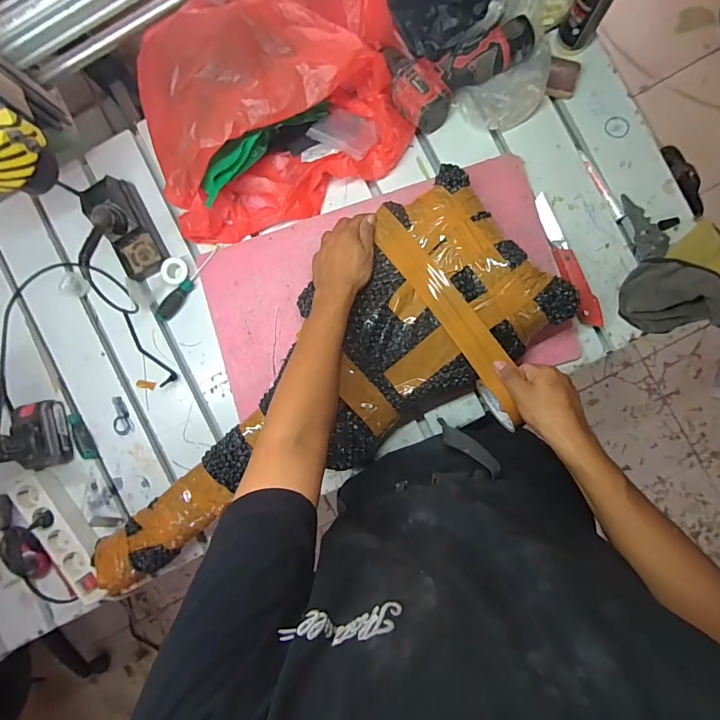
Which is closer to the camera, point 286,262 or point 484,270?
point 484,270

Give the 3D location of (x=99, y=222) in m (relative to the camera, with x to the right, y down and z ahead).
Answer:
(-0.380, -0.200, 0.591)

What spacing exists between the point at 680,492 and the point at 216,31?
1721mm

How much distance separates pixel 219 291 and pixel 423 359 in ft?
1.150

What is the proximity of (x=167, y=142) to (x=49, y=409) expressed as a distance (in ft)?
1.528

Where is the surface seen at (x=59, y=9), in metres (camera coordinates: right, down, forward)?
(-0.354, -0.412, 0.476)

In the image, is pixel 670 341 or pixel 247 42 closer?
pixel 247 42

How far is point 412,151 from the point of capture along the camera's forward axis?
0.645m

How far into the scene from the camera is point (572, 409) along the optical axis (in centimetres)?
46.5

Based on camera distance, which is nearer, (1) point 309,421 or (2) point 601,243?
(1) point 309,421

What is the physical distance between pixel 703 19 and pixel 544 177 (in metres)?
1.379

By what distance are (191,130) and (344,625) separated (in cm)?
56.3

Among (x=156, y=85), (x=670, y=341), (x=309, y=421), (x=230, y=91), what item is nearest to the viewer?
(x=309, y=421)

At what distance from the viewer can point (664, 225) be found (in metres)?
0.611

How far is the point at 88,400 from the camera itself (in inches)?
27.11

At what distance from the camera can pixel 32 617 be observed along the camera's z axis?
68.4cm

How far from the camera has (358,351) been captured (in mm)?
578

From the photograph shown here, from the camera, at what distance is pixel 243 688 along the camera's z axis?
22.6cm

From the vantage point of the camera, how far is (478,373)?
551mm

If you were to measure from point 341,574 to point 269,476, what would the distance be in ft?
0.351

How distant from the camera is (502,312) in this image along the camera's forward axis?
542mm

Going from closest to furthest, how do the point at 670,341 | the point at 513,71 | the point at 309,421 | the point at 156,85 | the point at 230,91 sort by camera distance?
the point at 309,421 < the point at 230,91 < the point at 156,85 < the point at 513,71 < the point at 670,341

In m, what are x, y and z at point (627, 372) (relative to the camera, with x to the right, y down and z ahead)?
(0.907, 0.042, 1.373)
